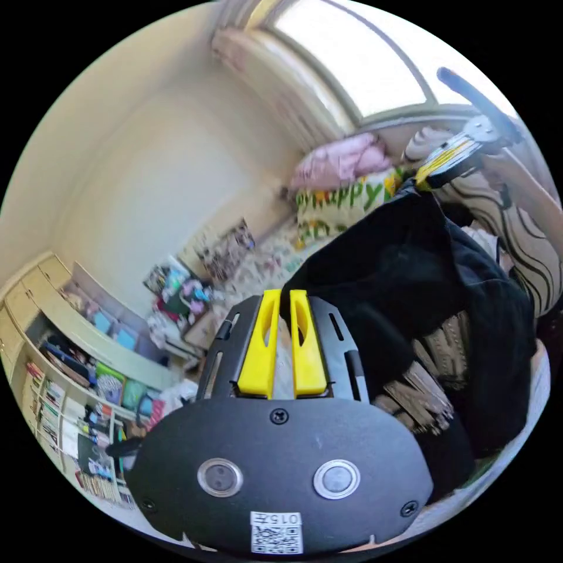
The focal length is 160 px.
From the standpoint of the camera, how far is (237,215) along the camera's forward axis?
2.115 m

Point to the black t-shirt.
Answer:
[404,275]

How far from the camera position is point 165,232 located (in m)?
1.903

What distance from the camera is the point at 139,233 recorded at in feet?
5.753

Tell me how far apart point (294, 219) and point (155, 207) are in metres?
1.977

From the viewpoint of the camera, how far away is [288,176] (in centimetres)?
210.7

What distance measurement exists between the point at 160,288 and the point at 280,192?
221.3 cm

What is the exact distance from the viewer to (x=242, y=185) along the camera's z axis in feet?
6.592

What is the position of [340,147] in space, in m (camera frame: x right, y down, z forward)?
(0.517, -1.279, 1.137)

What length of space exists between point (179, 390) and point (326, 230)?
6.389ft

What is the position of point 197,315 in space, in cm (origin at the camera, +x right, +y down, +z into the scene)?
(-115.1, 38.1, 199.2)

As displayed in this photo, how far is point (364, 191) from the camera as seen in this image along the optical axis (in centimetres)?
106.5

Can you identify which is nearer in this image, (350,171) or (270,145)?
(350,171)

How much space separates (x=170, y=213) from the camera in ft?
5.998

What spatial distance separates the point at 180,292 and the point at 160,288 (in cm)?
47.3

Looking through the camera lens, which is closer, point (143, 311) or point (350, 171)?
point (350, 171)

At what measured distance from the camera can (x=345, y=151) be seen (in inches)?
42.43
